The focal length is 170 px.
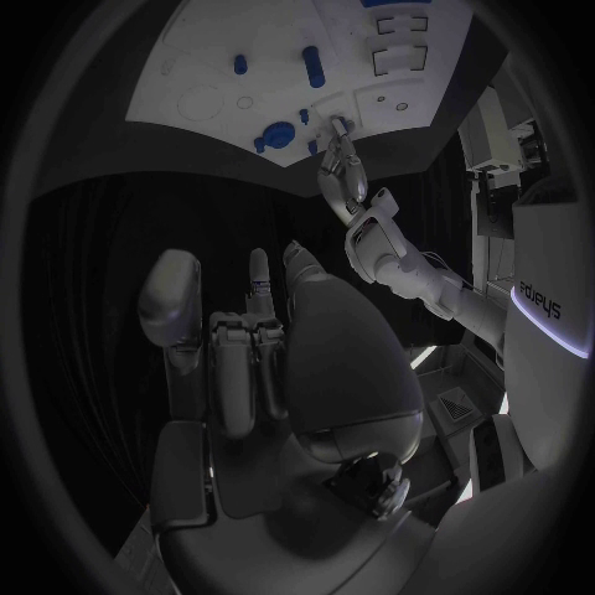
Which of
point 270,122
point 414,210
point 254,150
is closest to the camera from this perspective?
point 270,122

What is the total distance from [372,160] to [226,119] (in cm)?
46.3

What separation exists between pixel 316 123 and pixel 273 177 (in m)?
0.28

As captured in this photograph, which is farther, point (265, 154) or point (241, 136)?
point (265, 154)

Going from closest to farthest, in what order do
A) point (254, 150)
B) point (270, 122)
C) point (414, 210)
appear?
point (270, 122) → point (254, 150) → point (414, 210)

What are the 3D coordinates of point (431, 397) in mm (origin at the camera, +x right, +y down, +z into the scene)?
(2210, 1294, 1932)

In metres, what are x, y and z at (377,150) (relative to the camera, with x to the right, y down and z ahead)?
(0.240, -0.336, 0.373)

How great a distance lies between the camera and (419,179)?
95.4 centimetres

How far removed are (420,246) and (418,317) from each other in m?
0.46

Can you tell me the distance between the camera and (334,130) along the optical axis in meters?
0.27

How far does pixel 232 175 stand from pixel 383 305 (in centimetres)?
118.2

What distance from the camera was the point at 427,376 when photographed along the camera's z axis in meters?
2.20

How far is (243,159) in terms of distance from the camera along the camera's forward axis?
0.33m

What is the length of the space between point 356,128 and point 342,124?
2.26 inches

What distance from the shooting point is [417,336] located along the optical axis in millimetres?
1167

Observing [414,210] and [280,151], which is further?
[414,210]

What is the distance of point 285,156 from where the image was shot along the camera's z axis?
366 millimetres

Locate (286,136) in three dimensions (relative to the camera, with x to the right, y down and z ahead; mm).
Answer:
(-13, -238, 256)

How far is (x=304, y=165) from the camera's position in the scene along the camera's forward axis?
0.44 metres

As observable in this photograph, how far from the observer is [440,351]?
2072mm

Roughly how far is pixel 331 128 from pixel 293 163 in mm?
172

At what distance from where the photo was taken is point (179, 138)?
187 millimetres

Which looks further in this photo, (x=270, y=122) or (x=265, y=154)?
(x=265, y=154)
